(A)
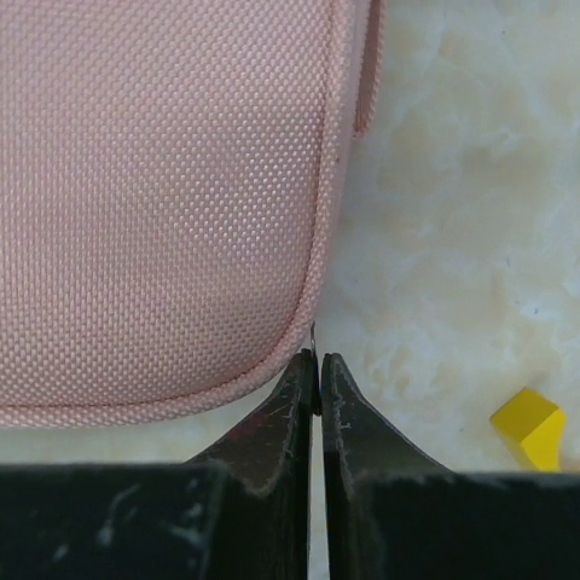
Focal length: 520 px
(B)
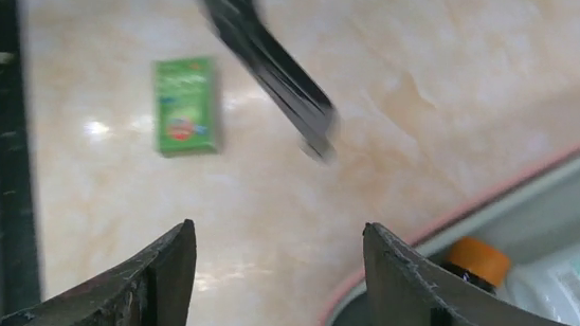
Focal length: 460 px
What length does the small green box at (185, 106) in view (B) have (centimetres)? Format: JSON {"estimate_cm": 6.0}
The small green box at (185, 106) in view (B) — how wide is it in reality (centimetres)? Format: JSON {"estimate_cm": 3.9}
